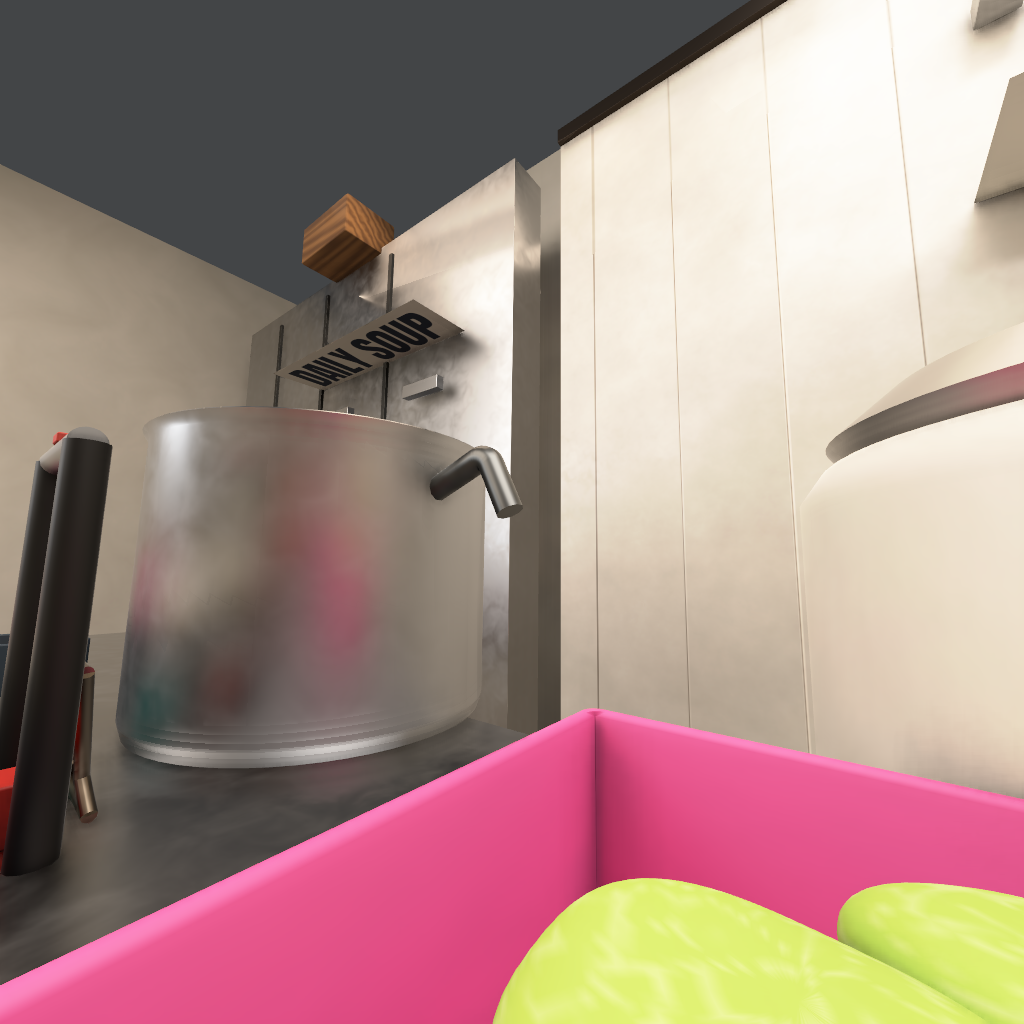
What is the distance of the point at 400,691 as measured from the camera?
587mm

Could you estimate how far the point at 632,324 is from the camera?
1.353 metres

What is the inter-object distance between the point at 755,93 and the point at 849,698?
5.235 feet

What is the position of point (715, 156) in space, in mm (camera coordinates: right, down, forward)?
(559, -977, 1254)

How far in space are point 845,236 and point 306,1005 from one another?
145.5 centimetres

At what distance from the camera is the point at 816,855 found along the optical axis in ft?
0.692

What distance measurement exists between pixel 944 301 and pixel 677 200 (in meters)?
0.724

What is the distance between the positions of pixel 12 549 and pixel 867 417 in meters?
3.209

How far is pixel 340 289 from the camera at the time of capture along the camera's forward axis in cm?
234.9

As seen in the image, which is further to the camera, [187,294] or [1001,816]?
[187,294]

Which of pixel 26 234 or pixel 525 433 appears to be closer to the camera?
pixel 525 433

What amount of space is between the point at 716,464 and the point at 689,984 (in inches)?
46.88

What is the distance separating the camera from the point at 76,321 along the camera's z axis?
94.43 inches

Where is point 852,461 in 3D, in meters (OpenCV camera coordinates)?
(0.217, -0.032, 0.291)

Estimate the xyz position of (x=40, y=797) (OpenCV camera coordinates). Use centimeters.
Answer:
(-35.6, 21.5, 34.4)

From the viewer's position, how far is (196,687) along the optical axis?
0.526 meters

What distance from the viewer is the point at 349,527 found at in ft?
1.878

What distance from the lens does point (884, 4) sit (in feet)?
3.442

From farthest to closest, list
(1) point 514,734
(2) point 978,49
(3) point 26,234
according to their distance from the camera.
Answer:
(3) point 26,234
(2) point 978,49
(1) point 514,734

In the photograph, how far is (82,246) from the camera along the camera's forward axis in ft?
7.998

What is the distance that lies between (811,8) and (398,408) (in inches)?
66.21

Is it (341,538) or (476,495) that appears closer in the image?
(341,538)

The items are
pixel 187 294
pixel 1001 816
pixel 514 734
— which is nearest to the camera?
pixel 1001 816
